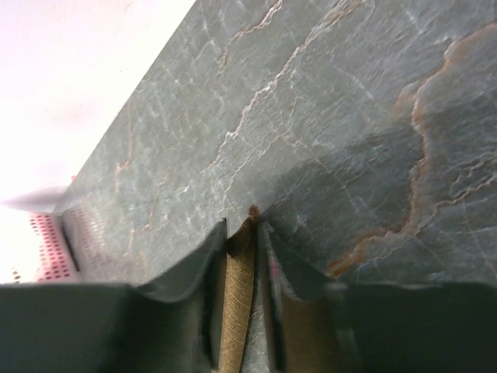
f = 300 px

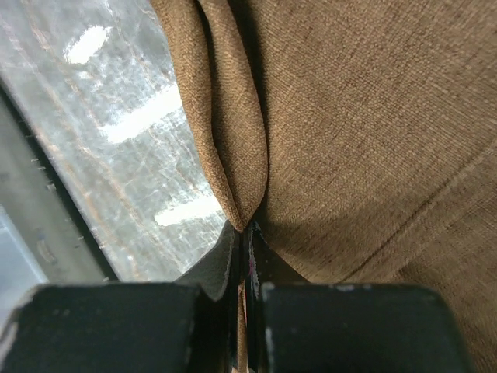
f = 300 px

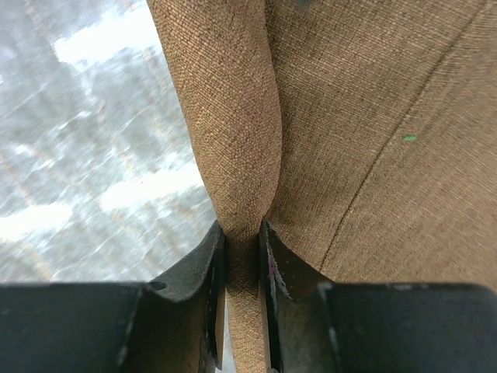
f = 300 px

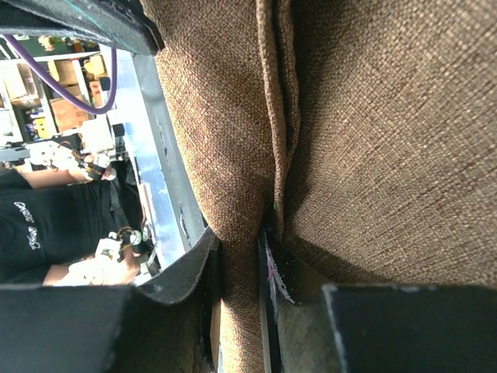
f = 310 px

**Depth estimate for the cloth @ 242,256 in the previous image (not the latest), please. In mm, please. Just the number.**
125

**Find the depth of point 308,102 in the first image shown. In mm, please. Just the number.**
124

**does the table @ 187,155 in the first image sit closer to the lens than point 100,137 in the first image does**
Yes.

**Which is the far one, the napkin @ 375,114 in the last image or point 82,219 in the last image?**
point 82,219 in the last image

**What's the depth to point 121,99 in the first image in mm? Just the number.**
274

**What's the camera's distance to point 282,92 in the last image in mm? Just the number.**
94

